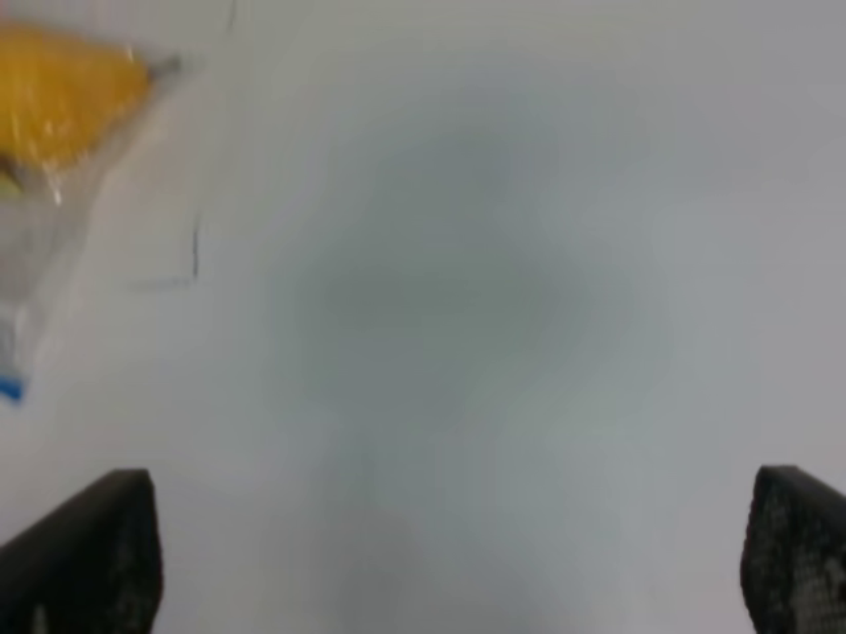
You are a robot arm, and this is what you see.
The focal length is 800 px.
**Question:** In the tool frame, what's the up-or-down component of the offset to the orange produce at (69, 86) from the tool axis?
**Answer:** up by 15 millimetres

**Question:** Looking at the gripper, is the orange produce at (69, 86) off to its left or its right?
**Answer:** left

**Question:** Tell me how far into the scene the orange produce at (69, 86) sits, measured from the camera.
**Answer:** about 479 millimetres

